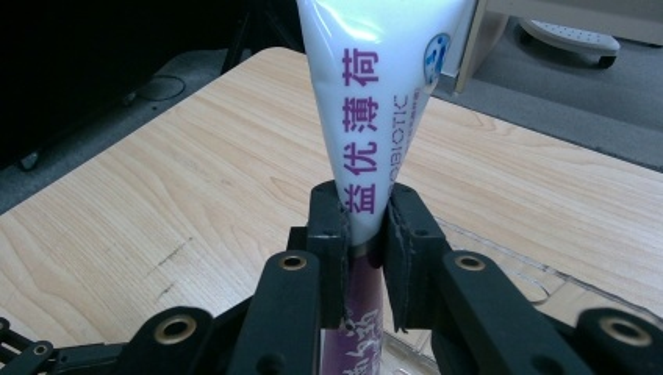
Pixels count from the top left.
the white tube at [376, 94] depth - 7.6 centimeters.
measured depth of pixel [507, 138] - 31.4 centimeters.
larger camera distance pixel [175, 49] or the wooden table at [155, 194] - Pixel [175, 49].
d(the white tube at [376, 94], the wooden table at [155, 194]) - 26.1 centimeters.
